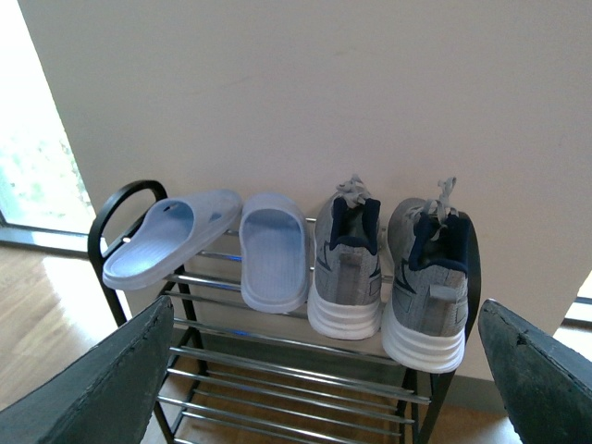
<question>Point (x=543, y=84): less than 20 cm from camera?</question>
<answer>No.</answer>
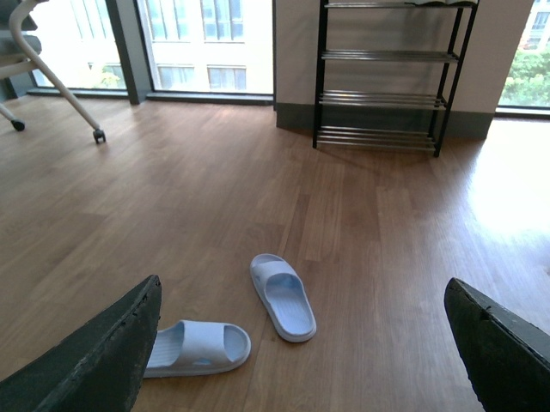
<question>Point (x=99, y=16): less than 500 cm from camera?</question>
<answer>Yes.</answer>
